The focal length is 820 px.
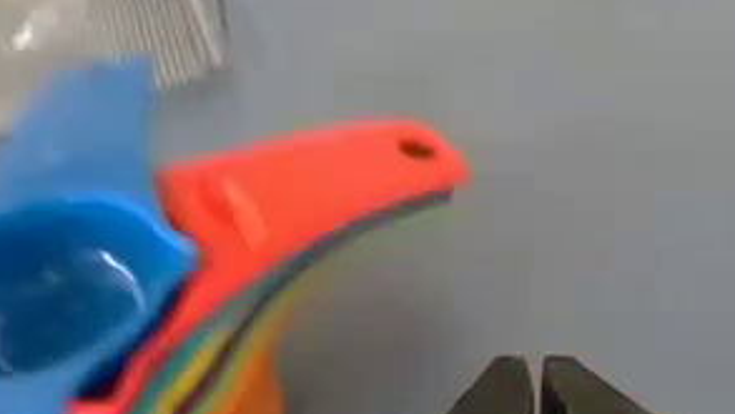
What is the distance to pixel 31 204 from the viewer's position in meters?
0.19

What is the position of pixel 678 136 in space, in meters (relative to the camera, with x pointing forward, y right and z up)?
(0.289, 0.115, 0.026)

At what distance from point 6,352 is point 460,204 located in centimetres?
15.0

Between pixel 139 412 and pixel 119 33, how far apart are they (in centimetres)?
24.0

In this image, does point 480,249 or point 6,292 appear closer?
point 6,292

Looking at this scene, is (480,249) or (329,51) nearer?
(480,249)

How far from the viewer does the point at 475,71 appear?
12.83 inches

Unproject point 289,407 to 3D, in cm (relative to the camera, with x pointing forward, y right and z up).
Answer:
(23.2, -2.1, -5.7)

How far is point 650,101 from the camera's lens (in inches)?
11.94

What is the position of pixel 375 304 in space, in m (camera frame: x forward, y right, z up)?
(0.253, 0.003, -0.031)

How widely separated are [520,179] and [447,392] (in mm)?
88

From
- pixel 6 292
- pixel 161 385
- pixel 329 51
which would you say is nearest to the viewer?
pixel 161 385

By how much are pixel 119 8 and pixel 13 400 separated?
0.839 ft

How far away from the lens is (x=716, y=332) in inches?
9.27

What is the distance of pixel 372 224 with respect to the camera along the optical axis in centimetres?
19.5

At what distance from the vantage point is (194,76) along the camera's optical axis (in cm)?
33.8

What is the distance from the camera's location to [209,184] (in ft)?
0.65

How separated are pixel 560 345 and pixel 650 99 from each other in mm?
118

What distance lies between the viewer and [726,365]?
227 mm

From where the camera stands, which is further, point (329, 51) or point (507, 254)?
point (329, 51)

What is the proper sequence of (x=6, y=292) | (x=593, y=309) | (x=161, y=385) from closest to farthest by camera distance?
(x=161, y=385), (x=6, y=292), (x=593, y=309)

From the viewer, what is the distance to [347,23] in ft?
1.18

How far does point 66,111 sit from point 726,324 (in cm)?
19.7
